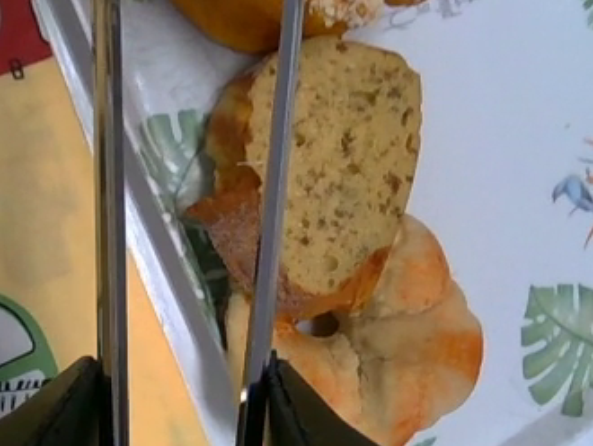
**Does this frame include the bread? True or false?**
True

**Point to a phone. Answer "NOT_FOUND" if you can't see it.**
NOT_FOUND

